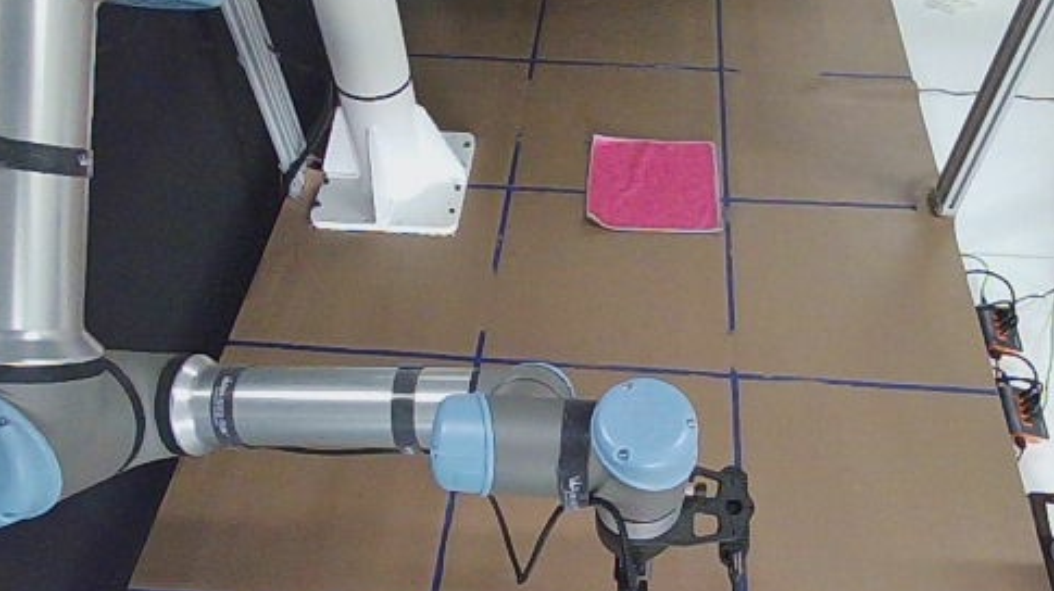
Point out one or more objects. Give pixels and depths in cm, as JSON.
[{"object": "white pedestal column", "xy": [385, 166], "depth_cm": 136.2}]
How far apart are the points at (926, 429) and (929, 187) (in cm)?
51.5
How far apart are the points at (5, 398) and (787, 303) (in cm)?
107.0
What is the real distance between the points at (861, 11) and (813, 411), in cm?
112.5
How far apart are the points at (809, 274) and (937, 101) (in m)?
0.757
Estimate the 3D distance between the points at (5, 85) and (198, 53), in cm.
82.4
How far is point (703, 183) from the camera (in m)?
1.484
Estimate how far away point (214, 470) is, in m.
1.135
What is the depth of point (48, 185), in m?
0.568
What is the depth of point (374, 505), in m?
1.104
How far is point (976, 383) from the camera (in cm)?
122.2
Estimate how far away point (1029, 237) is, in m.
1.559
